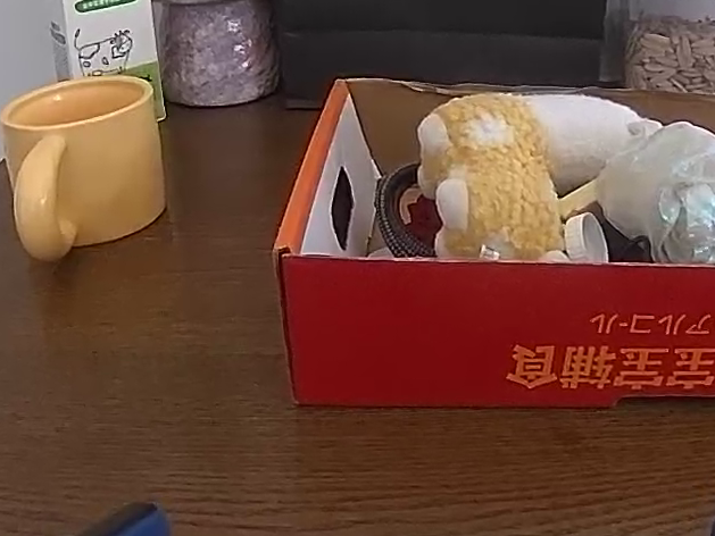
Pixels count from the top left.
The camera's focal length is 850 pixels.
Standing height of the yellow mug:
7.6cm
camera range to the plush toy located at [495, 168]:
36.8cm
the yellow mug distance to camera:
43.4cm
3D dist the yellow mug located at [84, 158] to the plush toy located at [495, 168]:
23.0cm
